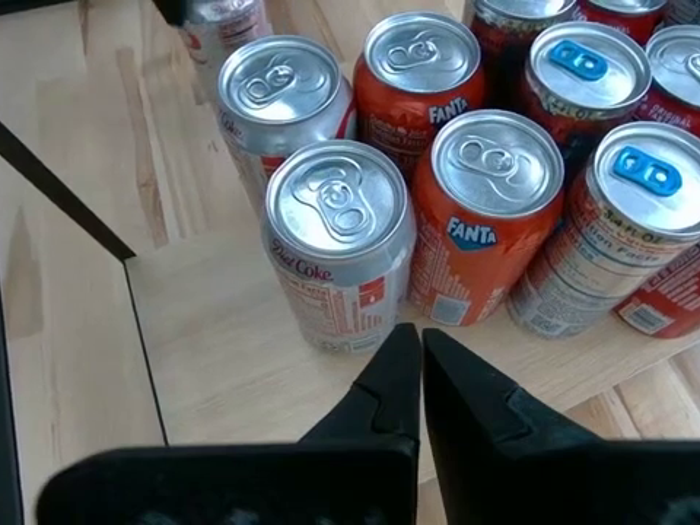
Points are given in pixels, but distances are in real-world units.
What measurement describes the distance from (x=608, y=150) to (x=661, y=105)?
5.7cm

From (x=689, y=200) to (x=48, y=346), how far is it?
1.264 ft

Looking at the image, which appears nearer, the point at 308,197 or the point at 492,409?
the point at 492,409

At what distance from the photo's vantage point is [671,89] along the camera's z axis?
0.201 m

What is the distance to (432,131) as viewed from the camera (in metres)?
0.215

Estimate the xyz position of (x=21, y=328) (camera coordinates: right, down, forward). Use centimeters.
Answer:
(-23.0, 4.7, 34.7)

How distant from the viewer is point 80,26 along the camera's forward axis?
48.4cm

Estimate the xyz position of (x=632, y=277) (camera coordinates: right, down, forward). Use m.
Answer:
(0.121, 0.007, 0.192)

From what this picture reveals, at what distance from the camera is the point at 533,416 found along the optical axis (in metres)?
0.063

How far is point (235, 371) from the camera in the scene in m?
0.281

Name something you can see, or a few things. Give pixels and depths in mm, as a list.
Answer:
- shelf [209, 343]: 289 mm

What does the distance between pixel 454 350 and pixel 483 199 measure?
0.106 m

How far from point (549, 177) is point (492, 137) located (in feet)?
0.094

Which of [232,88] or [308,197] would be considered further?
[232,88]

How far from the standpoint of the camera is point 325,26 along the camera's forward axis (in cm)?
47.3

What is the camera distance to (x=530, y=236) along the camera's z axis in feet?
0.614

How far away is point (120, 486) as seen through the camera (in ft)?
0.116

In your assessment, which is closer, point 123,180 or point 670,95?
point 670,95
